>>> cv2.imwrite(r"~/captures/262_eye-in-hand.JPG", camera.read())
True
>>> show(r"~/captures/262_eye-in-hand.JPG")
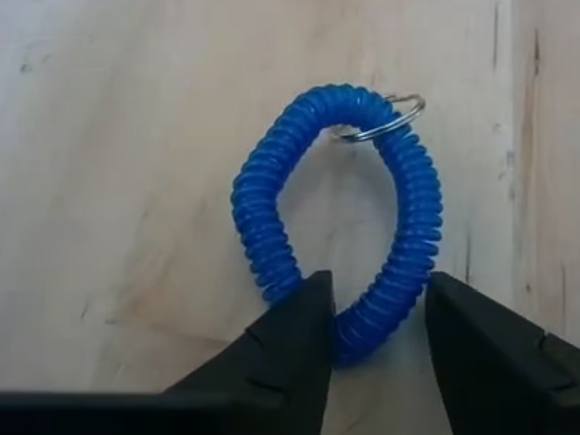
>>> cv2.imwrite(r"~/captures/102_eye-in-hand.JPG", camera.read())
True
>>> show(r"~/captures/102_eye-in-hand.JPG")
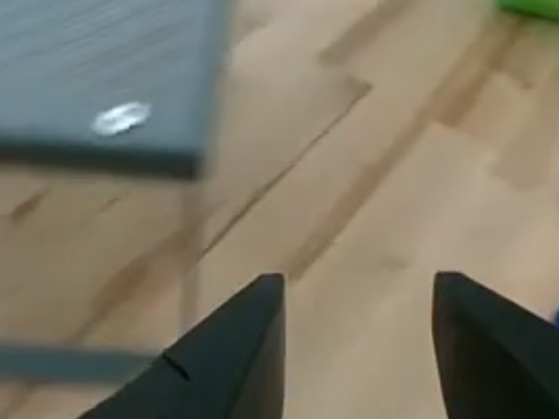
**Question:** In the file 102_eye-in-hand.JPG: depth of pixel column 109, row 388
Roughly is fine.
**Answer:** Estimated at 0.28 m.

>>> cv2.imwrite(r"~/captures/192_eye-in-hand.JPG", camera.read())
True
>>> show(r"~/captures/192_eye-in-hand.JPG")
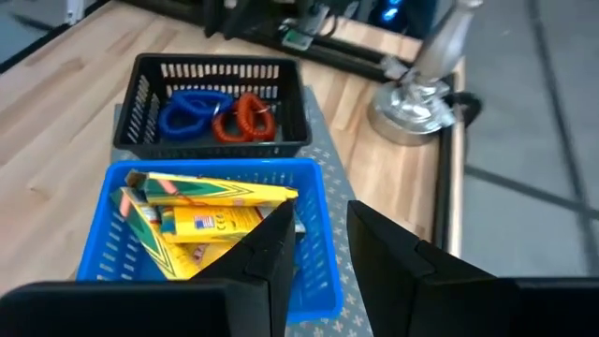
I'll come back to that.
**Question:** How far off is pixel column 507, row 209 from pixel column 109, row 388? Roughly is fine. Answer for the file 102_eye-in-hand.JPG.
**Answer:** Approximately 0.23 m.

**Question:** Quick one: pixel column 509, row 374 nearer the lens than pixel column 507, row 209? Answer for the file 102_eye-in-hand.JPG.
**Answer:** Yes

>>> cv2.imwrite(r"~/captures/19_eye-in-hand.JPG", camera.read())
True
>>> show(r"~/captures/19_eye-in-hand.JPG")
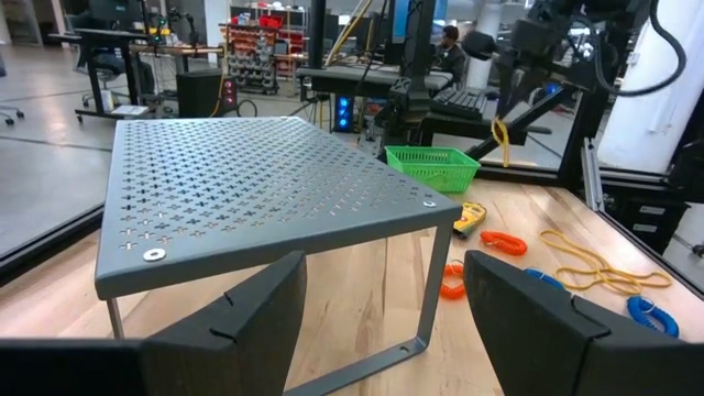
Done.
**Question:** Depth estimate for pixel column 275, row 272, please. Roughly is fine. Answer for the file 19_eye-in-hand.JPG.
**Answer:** That's 0.09 m.

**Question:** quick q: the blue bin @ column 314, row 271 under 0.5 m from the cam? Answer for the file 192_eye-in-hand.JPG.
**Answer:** Yes

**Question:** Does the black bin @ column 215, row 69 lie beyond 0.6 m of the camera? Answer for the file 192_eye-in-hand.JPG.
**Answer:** No

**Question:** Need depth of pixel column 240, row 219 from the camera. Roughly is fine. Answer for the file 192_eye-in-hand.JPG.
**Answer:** Roughly 0.22 m.

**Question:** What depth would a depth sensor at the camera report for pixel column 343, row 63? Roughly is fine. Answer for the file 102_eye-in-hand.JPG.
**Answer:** Its depth is about 0.43 m.

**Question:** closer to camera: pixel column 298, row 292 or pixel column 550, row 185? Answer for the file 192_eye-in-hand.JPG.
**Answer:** Pixel column 298, row 292, it seems.

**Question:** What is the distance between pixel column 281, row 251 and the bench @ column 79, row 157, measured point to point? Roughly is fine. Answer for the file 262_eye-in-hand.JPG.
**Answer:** It comes to 0.05 m.

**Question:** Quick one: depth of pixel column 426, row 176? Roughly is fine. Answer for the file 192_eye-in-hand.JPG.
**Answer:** I'd estimate 0.50 m.

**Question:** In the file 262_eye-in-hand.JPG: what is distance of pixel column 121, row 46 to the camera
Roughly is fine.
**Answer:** Pixel column 121, row 46 sits about 0.12 m away.

